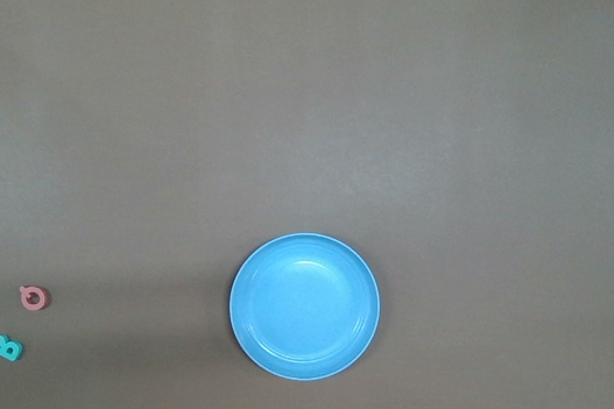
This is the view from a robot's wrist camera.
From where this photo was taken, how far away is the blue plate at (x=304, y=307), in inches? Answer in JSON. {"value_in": 24.2}
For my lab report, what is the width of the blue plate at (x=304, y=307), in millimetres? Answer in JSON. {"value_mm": 199}
